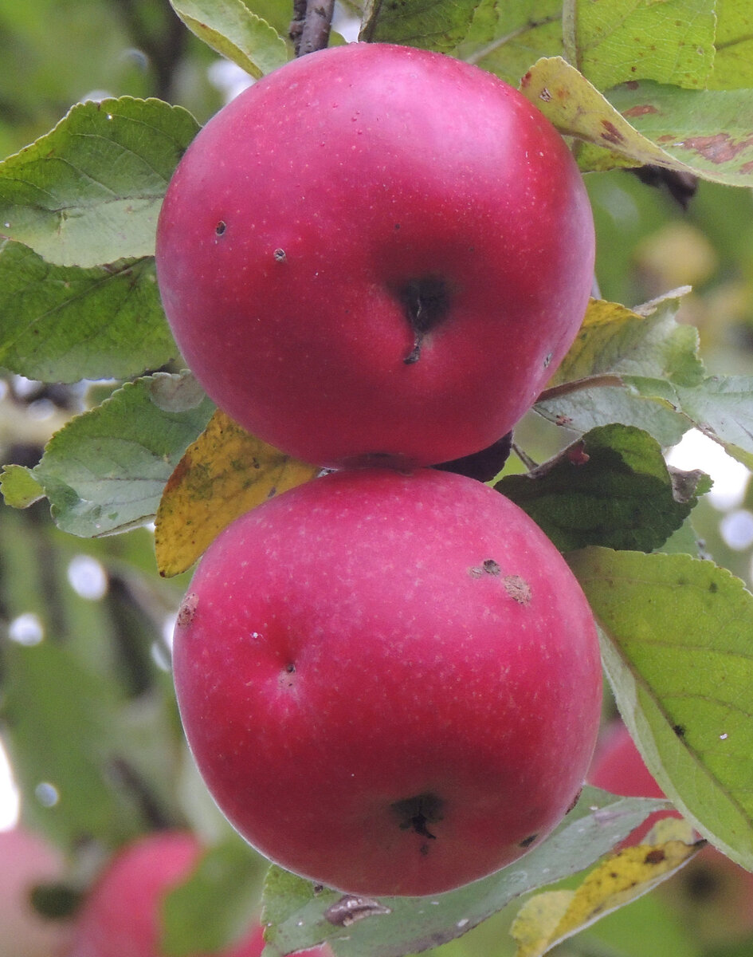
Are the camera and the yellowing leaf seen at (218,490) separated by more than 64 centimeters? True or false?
false

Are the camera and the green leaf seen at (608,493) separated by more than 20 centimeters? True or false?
true

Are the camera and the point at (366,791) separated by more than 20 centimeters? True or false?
true

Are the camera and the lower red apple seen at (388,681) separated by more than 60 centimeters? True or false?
false

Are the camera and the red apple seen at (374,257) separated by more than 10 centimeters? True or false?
true

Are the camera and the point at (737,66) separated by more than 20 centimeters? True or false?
true

